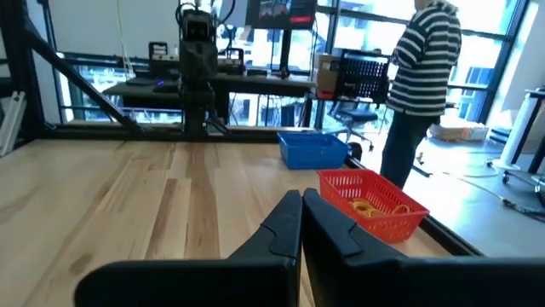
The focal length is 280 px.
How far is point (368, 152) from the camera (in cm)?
340.6
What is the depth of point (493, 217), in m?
2.298
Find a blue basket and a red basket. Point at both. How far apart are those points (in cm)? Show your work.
Blue basket: pixel (311, 150), depth ≈ 60.9 cm
Red basket: pixel (347, 184), depth ≈ 50.1 cm
Gap across the image ≈ 8.2 cm
Depth gap = 60.9 - 50.1 = 10.8 cm
Total distance = √(gap across the image² + depth gap²) = √(8.2² + 10.8²) = 13.6 cm
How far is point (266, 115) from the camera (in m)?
3.428
